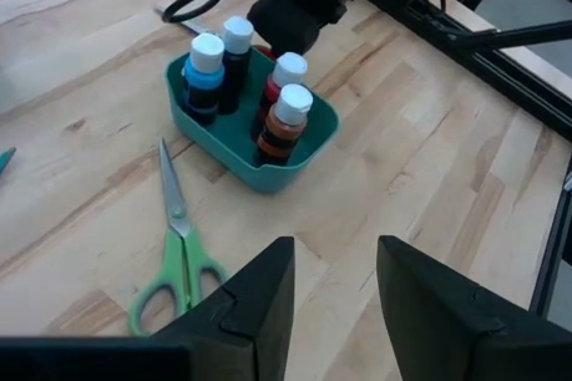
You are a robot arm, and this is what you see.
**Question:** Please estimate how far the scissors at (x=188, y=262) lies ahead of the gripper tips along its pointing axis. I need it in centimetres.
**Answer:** 18.4 centimetres.

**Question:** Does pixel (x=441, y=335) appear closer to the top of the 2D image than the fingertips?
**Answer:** No.

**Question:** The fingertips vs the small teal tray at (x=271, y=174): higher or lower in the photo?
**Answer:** Lower.

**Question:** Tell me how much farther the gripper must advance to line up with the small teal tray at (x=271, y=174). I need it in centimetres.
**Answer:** 23.4 centimetres.

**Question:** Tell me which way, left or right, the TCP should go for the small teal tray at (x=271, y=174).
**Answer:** Left.

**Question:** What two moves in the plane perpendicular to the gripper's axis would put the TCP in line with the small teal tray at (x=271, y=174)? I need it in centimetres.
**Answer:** 3.7 centimetres left; 6.0 centimetres down.

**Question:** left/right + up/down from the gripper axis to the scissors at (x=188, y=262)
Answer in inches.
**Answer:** 4.0 inches left; 4.6 inches down.

